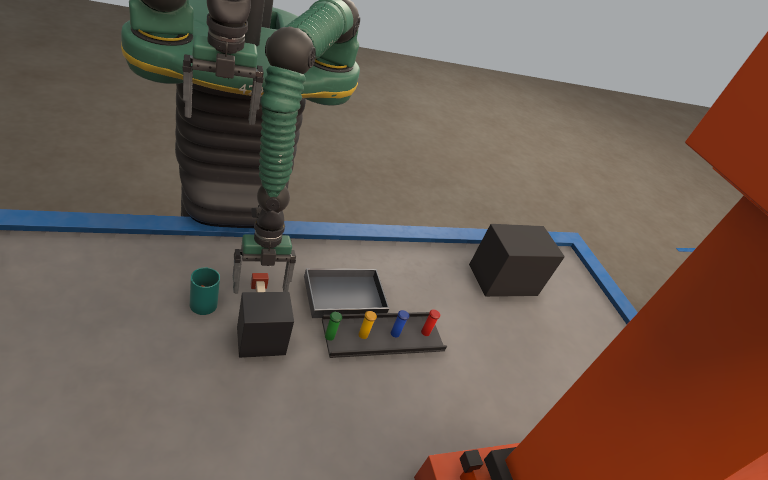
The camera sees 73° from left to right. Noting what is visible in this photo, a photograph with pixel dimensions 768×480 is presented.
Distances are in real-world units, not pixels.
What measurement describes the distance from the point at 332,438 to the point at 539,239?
866mm

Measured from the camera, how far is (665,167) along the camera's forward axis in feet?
16.592

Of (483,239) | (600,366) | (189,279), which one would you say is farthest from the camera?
(483,239)

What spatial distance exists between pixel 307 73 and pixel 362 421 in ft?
2.723

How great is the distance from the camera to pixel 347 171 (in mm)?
3492

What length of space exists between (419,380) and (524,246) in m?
0.526

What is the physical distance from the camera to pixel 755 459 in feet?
1.738

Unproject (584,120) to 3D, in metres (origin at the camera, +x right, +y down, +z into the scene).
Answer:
(2.105, -1.255, 5.405)

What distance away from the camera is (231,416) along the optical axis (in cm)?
109.2

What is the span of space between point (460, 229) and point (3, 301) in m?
1.295

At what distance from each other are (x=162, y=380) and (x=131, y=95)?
9.655ft

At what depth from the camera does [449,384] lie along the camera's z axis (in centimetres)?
130.8

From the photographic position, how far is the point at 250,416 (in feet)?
3.619

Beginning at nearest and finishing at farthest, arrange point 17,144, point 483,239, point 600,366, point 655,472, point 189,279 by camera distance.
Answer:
point 655,472 < point 600,366 < point 189,279 < point 483,239 < point 17,144

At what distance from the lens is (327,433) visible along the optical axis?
1.122 meters

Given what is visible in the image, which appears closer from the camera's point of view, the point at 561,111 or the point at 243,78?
the point at 243,78

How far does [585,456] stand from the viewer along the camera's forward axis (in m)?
0.749

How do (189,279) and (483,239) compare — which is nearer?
(189,279)

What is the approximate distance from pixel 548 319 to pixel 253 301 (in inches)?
36.10

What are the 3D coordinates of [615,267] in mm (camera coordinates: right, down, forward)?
(1580, 188, 3512)

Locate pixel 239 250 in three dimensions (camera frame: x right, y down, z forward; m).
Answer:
(-0.340, 0.025, 1.212)

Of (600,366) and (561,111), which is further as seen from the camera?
(561,111)

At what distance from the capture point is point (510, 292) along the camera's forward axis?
1609 mm
